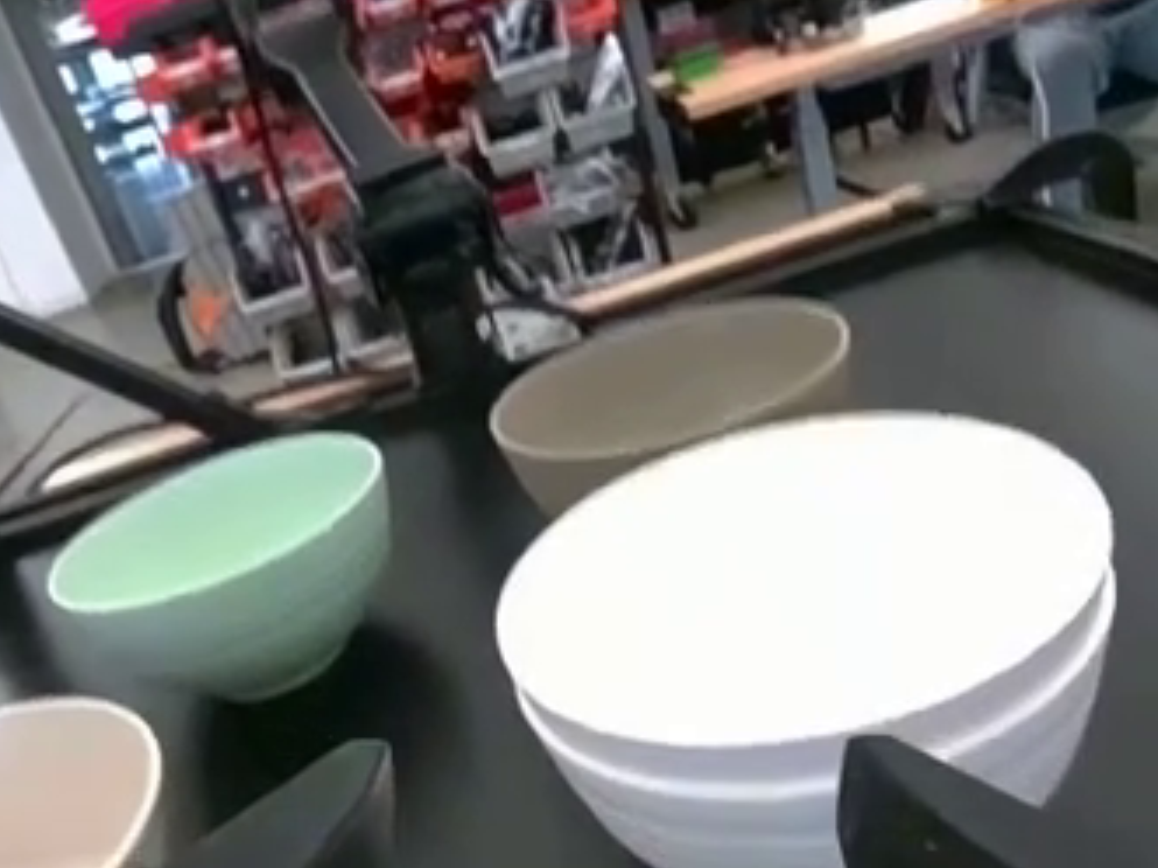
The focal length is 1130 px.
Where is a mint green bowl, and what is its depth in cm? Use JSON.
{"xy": [187, 547], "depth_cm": 54.0}
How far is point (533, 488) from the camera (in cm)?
46.1
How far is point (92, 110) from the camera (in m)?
4.538
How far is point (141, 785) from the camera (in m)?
0.366
